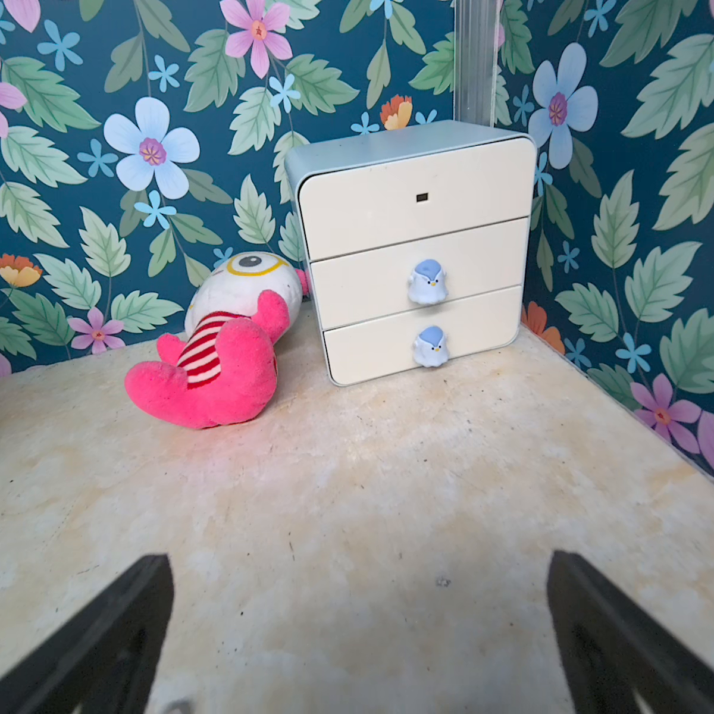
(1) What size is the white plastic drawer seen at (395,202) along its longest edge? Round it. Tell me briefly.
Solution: Around 0.17 m, longest side.
